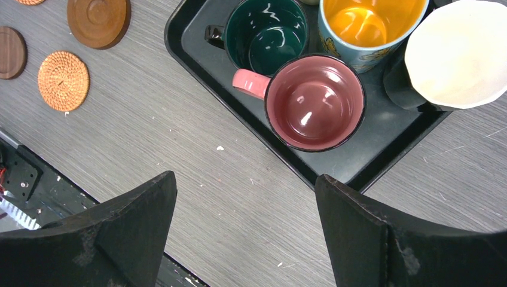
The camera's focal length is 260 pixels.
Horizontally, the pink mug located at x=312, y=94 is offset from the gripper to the right.
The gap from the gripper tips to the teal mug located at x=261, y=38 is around 24.7 centimetres.
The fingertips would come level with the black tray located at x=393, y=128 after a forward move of 13.8 centimetres.
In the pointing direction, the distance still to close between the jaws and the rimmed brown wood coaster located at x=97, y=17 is 32.8 centimetres.
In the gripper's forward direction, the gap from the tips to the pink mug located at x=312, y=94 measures 11.0 centimetres.
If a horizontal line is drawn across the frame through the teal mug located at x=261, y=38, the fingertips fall below it.
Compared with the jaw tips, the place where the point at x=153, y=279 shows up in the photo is lower.
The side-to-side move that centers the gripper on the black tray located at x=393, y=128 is 18.1 centimetres right.
